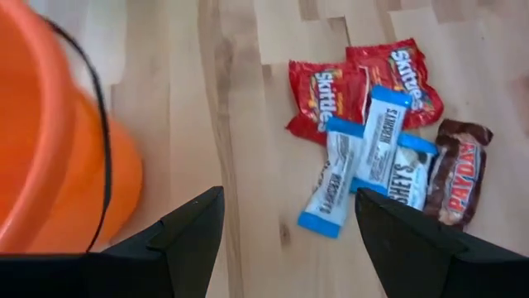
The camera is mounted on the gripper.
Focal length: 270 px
- To shove the orange pail toward the middle of the image, which side of it do you press on, left or right?
[A] left
[B] right
- [A]
- From the camera's view, to catch the red packet @ (x=329, y=85) before it topples sideways into the orange pail, put the support on its right or left side?
[A] right
[B] left
- [B]
- Reading the picture upward from its lower edge, which comes last, the red packet @ (x=329, y=85) or the orange pail?
[A] the red packet
[B] the orange pail
- [A]
- Counting pixel rows from the top of the image, which of the orange pail or the red packet @ (x=329, y=85) has the higher row index?
[A] the red packet
[B] the orange pail
- [B]
- Someone says the orange pail is nearer to the camera than the red packet @ (x=329, y=85). Are they right?
[A] no
[B] yes
- [B]
